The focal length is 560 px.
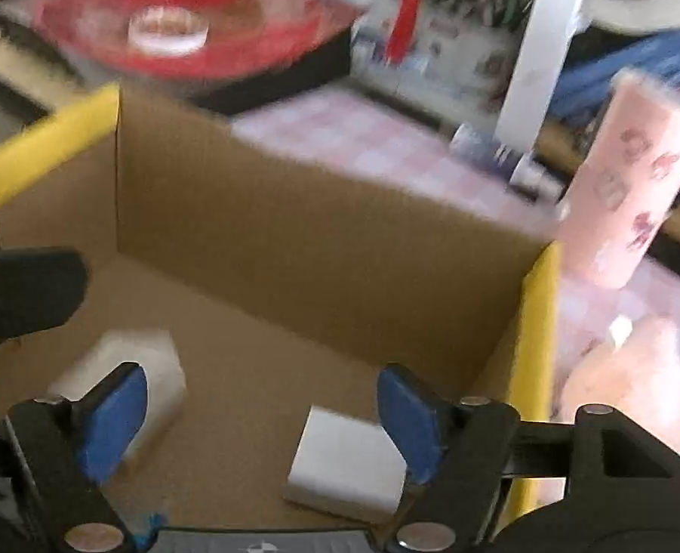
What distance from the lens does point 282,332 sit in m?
0.33

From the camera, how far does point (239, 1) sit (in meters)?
0.59

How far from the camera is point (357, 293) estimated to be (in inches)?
11.50

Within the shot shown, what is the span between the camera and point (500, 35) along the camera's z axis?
659 millimetres

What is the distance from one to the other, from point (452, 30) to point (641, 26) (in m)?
0.28

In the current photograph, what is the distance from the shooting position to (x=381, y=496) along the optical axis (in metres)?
0.24

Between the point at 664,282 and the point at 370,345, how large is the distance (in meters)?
0.34

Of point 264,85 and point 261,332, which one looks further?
point 264,85

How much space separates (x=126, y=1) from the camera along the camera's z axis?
1.809 feet

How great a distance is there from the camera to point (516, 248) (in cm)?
24.8

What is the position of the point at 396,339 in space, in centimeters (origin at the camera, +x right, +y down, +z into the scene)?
(3.1, 3.4, 30.0)

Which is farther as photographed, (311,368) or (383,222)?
(311,368)

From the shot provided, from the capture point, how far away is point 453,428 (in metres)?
0.10

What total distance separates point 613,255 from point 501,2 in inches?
16.37

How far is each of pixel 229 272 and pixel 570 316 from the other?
0.26m

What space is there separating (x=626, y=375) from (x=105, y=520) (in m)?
0.28

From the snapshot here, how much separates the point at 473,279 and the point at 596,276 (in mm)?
226

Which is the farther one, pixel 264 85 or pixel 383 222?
pixel 264 85

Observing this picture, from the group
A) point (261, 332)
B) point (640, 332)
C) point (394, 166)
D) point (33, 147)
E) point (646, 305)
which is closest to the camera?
point (33, 147)

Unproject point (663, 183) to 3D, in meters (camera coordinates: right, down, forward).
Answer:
(0.247, -0.065, 0.373)

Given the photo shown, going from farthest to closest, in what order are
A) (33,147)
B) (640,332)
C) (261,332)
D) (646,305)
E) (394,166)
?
(394,166), (646,305), (261,332), (640,332), (33,147)

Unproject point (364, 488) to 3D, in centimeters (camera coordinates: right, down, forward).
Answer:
(1.3, 9.4, 23.8)

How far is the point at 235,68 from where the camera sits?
487mm
